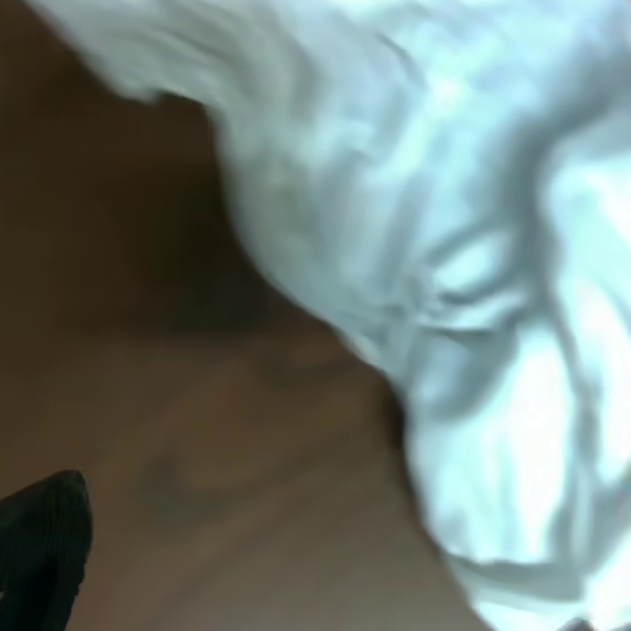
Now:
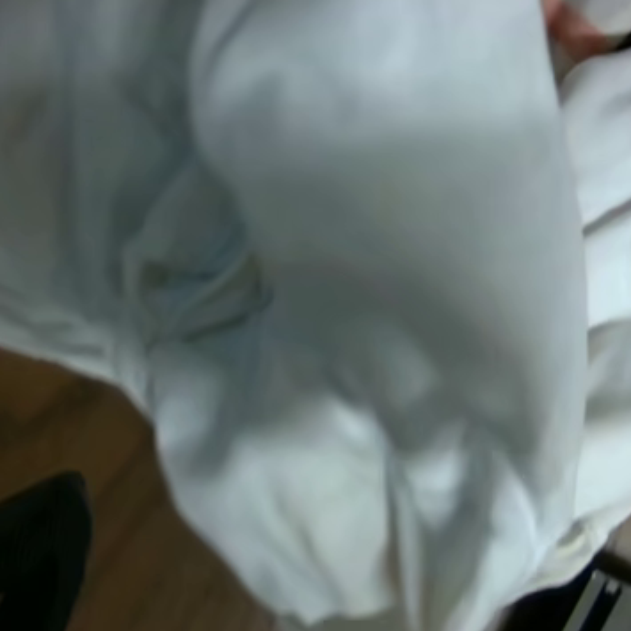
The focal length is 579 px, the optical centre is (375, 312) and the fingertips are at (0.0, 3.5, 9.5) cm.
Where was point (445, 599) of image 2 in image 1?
[605, 544]
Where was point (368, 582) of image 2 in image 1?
[540, 532]
